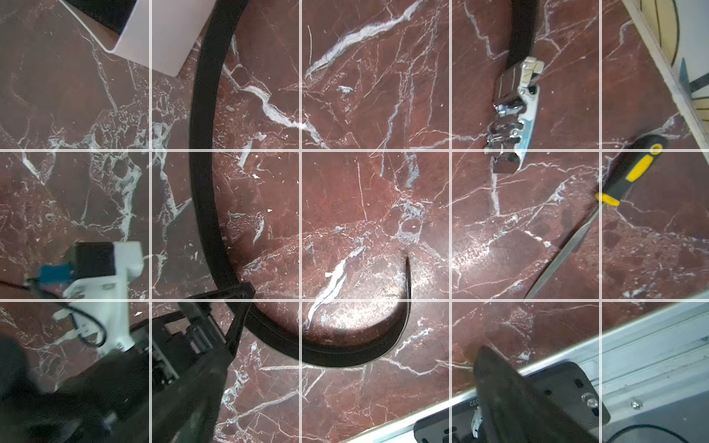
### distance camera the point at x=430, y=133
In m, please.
0.254

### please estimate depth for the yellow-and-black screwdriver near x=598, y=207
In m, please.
0.238

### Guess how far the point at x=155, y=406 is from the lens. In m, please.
0.067

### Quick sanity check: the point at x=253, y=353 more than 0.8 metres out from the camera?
no

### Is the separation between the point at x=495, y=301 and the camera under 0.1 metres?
no

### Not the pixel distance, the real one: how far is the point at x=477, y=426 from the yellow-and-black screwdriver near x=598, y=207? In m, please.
0.247

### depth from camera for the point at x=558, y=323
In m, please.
0.266

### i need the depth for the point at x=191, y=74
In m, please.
0.287

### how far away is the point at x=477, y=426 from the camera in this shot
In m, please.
0.275

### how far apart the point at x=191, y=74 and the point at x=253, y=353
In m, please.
0.339

